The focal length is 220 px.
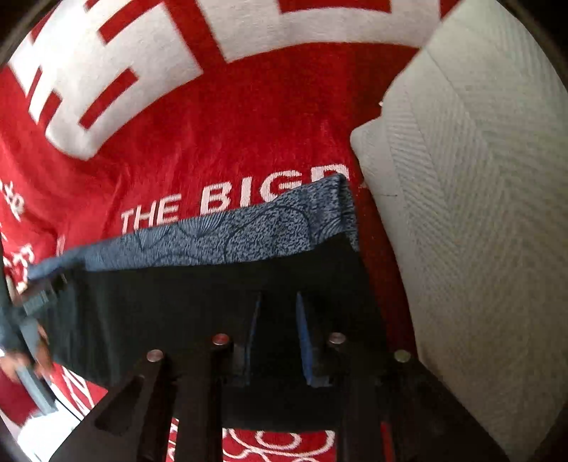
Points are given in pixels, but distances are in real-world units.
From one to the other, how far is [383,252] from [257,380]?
117 millimetres

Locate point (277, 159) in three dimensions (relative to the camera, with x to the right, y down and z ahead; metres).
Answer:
(-0.002, -0.068, 0.170)

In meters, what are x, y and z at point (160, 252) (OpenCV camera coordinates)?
(-0.098, 0.008, 0.162)

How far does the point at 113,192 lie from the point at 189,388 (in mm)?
280

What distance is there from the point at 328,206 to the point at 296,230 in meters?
0.026

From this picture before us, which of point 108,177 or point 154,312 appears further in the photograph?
point 108,177

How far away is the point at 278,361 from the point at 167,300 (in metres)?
0.102

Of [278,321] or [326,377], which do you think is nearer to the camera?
[326,377]

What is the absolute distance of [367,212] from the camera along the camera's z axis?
0.464ft

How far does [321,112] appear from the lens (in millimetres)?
156

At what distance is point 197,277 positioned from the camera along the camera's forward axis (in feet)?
0.500

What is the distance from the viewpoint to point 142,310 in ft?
0.542

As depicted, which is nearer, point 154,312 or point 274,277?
point 274,277

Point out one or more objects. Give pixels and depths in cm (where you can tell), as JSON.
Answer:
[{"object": "blue patterned band", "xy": [249, 235]}, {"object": "pale grey cushion", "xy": [472, 199]}, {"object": "pants", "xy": [198, 312], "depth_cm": 14.7}]

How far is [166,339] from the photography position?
0.495ft

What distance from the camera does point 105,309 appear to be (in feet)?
0.592

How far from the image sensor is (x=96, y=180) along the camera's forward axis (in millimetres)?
206

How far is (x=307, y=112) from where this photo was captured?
157 mm
